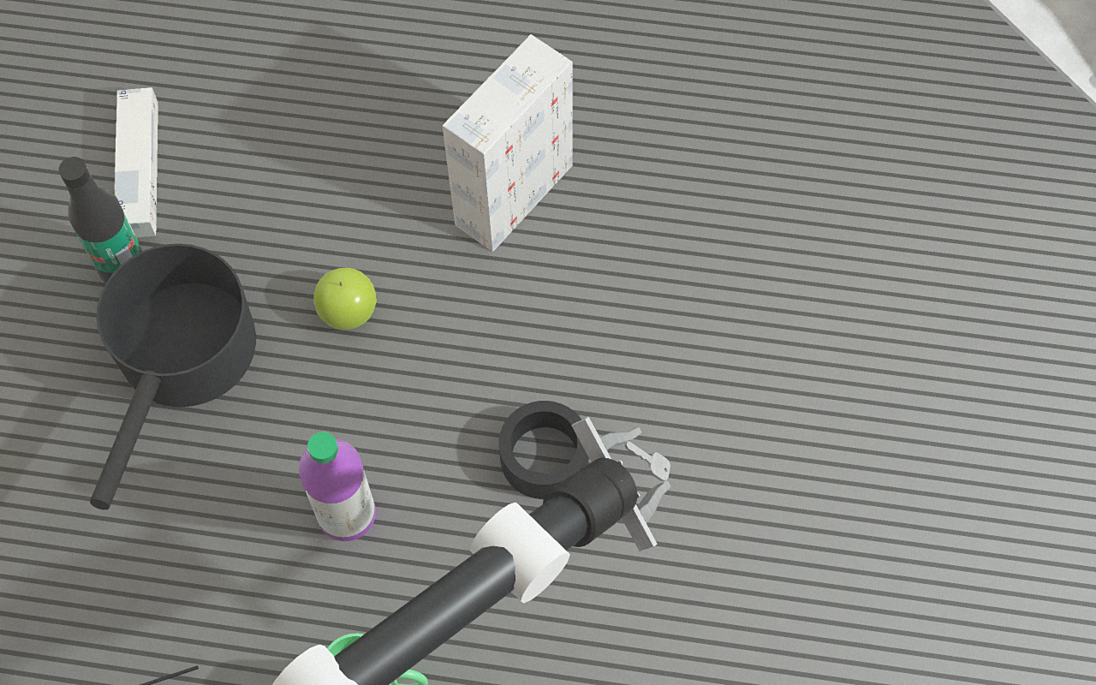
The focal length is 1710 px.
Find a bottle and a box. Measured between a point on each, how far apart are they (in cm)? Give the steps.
Bottle: at (98, 219), depth ≈ 194.2 cm
Box: at (137, 158), depth ≈ 211.4 cm
Offset in the image plane ≈ 8.8 cm
Depth offset = 211.4 - 194.2 = 17.2 cm
Distance = √(offset in the image plane² + depth offset²) = √(8.8² + 17.2²) = 19.3 cm
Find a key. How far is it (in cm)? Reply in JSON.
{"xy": [654, 461], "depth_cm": 163.7}
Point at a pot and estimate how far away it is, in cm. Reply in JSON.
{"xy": [171, 333], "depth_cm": 204.6}
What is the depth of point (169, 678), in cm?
186.9
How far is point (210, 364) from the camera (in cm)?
193.4
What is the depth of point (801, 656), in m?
1.872
